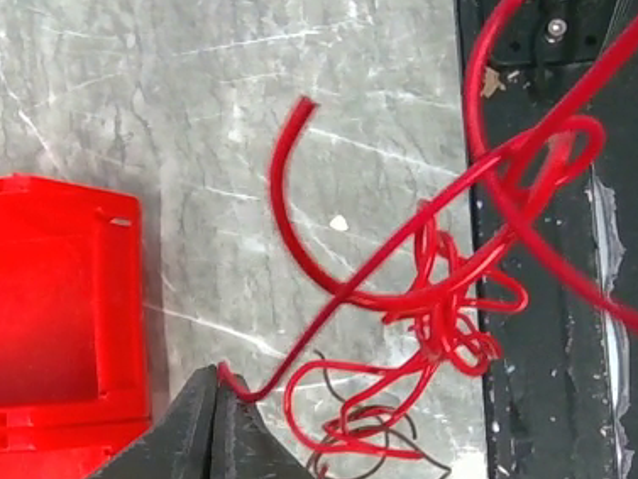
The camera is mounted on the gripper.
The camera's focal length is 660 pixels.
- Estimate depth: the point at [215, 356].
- 36.8 cm
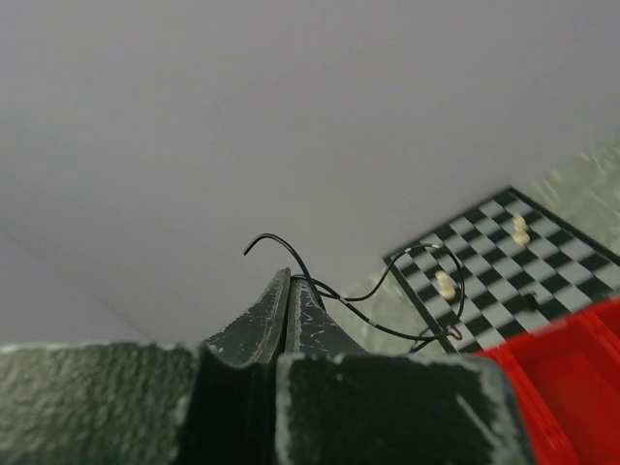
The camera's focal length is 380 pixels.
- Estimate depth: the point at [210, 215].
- 66.7 cm
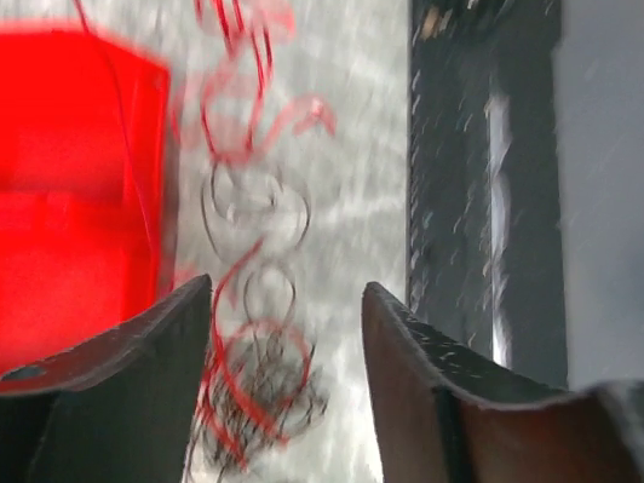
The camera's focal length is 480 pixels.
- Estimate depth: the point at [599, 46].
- 38.9 cm
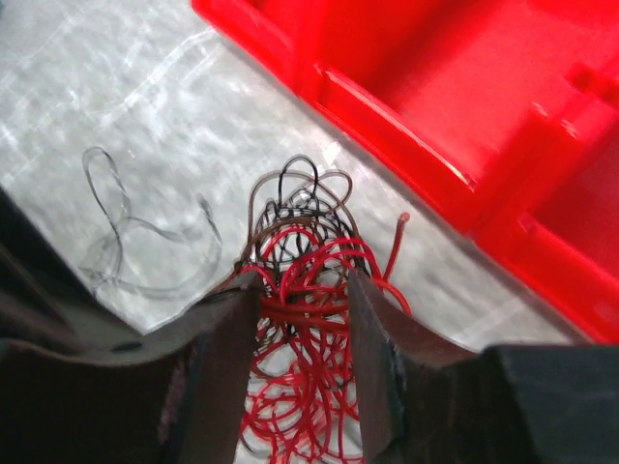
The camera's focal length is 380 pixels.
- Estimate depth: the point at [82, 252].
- 30.2 cm
